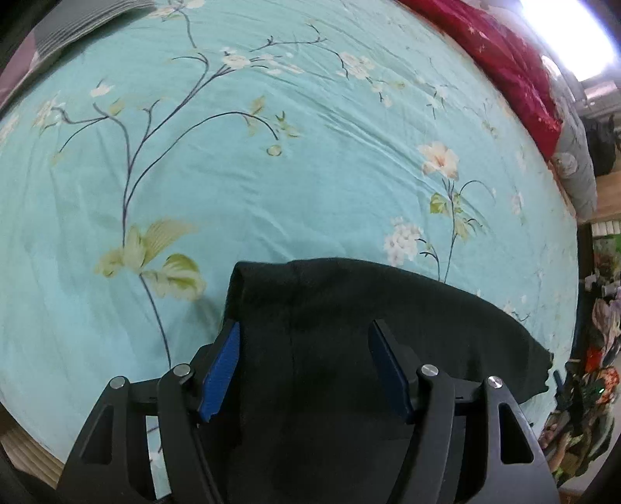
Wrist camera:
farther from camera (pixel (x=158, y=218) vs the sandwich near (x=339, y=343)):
Sandwich not found
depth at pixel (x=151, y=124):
4.8 inches
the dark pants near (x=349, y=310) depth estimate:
5.8 inches
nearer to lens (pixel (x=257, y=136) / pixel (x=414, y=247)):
Pixel (x=257, y=136)
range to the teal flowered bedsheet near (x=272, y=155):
5.9 inches
